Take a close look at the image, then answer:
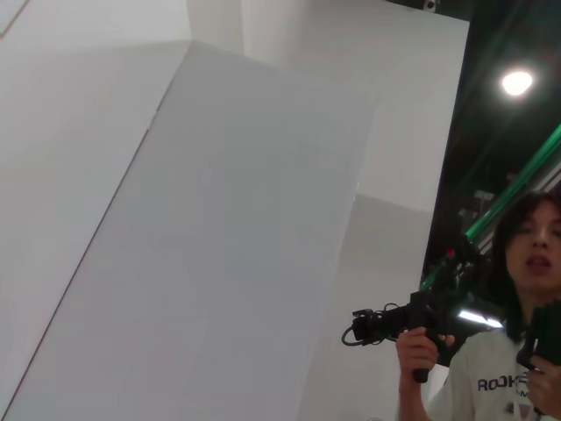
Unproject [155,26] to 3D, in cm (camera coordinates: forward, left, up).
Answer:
(87.5, 19.3, 30.3)

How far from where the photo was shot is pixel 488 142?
449.6 cm

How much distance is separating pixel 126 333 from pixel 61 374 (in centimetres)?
10.1

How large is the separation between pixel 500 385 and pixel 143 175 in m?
0.802

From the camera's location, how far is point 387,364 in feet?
5.867

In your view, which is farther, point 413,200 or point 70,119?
point 413,200

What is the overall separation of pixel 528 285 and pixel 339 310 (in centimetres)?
84.7

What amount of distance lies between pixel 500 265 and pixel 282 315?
60.8cm

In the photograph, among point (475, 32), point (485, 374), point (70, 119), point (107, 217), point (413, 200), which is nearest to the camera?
point (70, 119)

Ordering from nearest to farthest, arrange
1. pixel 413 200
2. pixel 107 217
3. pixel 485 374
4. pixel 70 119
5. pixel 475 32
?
pixel 70 119
pixel 107 217
pixel 485 374
pixel 413 200
pixel 475 32

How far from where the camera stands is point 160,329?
80.3 cm

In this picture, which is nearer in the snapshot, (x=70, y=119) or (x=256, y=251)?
(x=70, y=119)

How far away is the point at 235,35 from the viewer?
145.6cm

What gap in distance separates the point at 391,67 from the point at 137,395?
77.98 inches

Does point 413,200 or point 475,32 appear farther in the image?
point 475,32

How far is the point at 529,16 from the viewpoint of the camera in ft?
11.178

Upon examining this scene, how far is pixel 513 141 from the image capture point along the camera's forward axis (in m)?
4.316

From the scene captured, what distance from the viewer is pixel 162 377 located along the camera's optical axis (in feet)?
2.534

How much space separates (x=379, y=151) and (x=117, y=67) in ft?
5.043

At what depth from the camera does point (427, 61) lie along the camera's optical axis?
95.01 inches

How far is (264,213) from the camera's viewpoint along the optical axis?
905 millimetres

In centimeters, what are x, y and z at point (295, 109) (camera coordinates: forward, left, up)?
(100.8, -4.0, 19.6)

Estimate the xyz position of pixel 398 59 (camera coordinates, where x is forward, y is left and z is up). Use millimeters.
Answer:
(2403, -554, 689)
